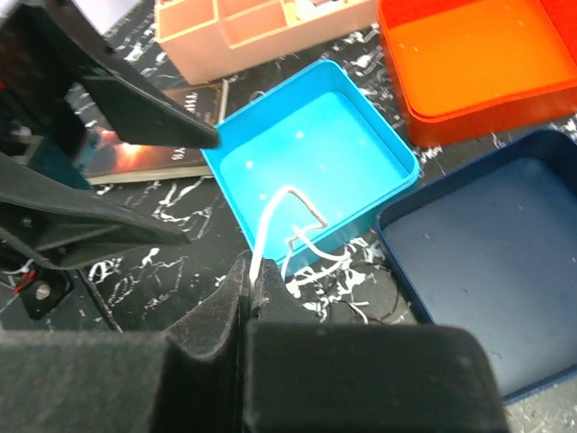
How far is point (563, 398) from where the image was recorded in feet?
1.06

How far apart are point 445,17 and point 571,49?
0.466 feet

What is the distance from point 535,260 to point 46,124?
404mm

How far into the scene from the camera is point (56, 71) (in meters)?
0.21

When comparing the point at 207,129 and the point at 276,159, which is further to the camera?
the point at 276,159

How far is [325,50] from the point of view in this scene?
52.4 centimetres

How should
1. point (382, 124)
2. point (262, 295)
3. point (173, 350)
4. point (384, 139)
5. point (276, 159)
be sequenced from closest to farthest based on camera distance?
point (173, 350) < point (262, 295) < point (382, 124) < point (384, 139) < point (276, 159)

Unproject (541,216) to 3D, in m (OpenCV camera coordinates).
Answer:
(0.241, 0.000, 0.377)

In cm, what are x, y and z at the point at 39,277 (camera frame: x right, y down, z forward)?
(-33.6, 8.2, 51.1)

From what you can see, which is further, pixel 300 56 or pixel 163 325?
pixel 300 56

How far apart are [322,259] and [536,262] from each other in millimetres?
201

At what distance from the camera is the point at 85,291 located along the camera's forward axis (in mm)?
491

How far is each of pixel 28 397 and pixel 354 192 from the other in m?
0.42

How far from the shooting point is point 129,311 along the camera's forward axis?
461 millimetres

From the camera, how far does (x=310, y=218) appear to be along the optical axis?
17.32 inches

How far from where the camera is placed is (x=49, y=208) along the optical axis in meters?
0.18

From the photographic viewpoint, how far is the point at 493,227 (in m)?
0.39

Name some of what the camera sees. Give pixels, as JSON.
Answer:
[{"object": "white cable", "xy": [263, 222]}, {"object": "flat card", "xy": [145, 153]}]
